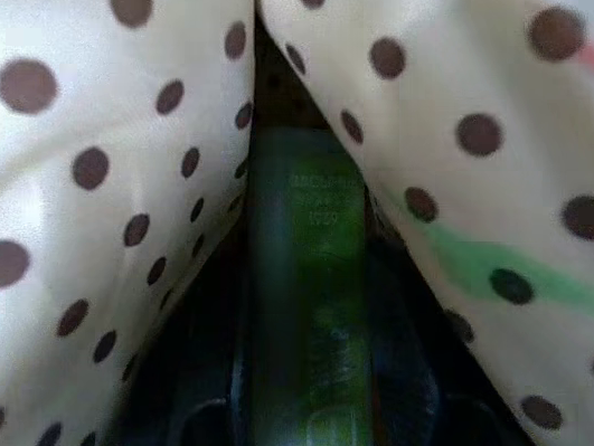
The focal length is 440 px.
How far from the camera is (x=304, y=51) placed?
0.201 feet

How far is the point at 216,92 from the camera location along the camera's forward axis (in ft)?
0.197

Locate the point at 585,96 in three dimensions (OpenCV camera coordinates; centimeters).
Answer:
(3.2, -1.4, 4.9)

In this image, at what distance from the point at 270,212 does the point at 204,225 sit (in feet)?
0.060

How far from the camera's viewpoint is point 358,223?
85 mm

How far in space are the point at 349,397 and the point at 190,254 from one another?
0.041 meters

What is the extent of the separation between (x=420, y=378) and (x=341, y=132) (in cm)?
3.7

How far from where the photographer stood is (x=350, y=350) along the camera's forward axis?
82 mm

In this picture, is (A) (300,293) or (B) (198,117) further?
(A) (300,293)

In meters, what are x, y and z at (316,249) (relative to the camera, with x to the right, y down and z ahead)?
(0.004, 0.005, 0.083)

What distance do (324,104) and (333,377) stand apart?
49mm

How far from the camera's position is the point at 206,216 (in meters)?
0.067

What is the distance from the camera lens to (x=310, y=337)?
0.265ft

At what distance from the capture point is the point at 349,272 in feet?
0.276

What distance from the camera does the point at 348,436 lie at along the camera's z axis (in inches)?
3.12

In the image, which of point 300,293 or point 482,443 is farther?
point 300,293

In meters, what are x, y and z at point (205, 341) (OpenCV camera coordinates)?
(-0.013, 0.017, 0.063)

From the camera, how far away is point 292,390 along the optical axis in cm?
7.9

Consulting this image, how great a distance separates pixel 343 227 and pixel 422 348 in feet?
0.096

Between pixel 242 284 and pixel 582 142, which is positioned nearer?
pixel 582 142

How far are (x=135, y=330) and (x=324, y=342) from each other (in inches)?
1.37
